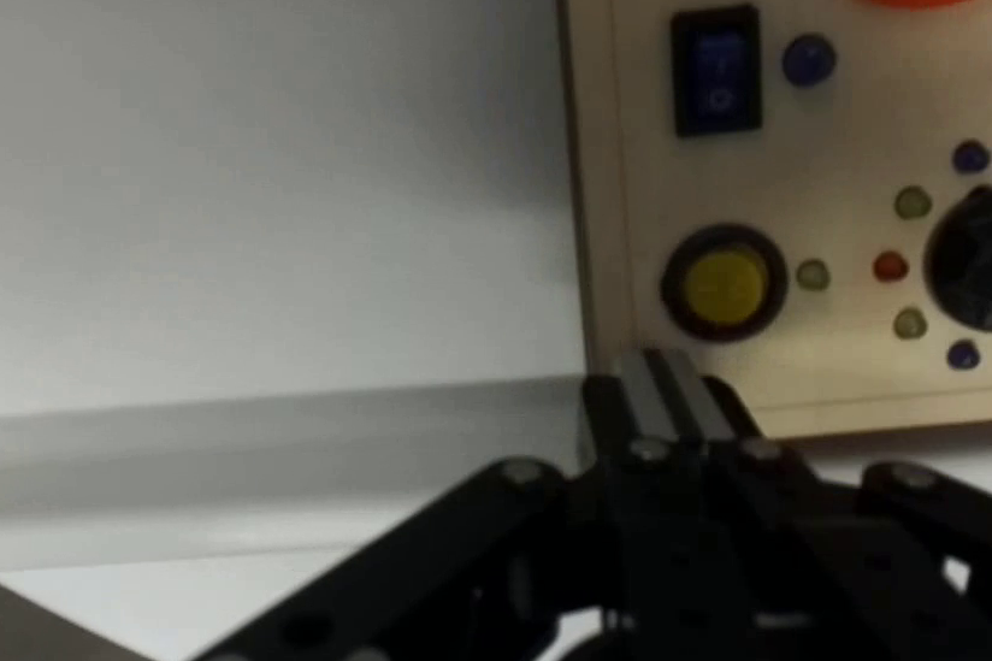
Question: Imagine wiping the image blank with a sideways stroke beginning at the right border. Does the pale wooden board at (849, 358) vanish ahead of the centre point?
Answer: yes

Question: If I pad the canvas so the pale wooden board at (849, 358) ends up centred, which side needs no padding, right or left?
Answer: left

Question: If the gripper ignored the item closer to the image's bottom edge, which of the round yellow button at (726, 287) or the dark rocker switch would it pick?
Answer: the dark rocker switch

